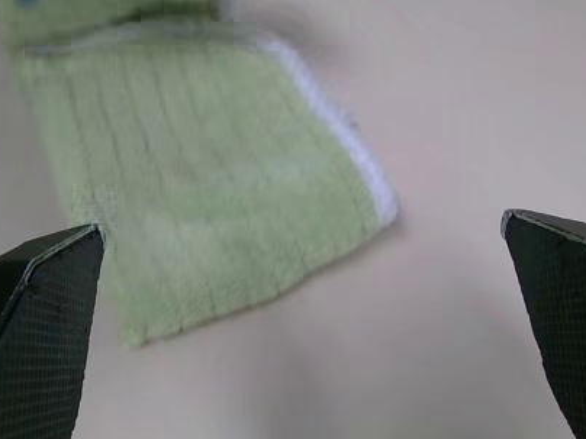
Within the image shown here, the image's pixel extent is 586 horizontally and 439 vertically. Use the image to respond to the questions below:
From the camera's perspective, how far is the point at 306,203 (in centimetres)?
23.9

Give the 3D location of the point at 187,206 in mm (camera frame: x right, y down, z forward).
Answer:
(-43, -5, 232)

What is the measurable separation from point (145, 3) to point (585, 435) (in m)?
0.27

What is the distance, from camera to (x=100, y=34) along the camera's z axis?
0.29 metres

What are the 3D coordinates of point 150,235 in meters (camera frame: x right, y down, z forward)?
(-0.056, 0.006, 0.222)

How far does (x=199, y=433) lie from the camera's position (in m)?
0.18

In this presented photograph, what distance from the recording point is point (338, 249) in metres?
0.23

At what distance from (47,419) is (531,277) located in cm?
7.6

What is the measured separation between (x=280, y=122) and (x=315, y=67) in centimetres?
5.2

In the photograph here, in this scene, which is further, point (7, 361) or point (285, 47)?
point (285, 47)

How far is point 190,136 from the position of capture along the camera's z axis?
0.26 metres

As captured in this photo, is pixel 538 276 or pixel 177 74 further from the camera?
pixel 177 74

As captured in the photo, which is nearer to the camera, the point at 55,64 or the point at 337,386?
the point at 337,386

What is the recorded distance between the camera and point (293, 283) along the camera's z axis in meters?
0.22

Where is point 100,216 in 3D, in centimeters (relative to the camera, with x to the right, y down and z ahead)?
(-7.7, -0.1, 22.5)

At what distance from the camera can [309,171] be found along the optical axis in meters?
0.25

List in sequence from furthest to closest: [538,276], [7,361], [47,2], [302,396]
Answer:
[47,2] → [302,396] → [538,276] → [7,361]

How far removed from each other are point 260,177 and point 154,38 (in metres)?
0.11

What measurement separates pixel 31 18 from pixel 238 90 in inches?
4.17

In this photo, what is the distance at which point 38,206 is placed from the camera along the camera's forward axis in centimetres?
22.4

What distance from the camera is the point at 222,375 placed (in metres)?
0.19

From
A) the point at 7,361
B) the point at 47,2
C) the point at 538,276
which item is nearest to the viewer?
the point at 7,361

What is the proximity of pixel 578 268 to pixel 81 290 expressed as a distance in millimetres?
73
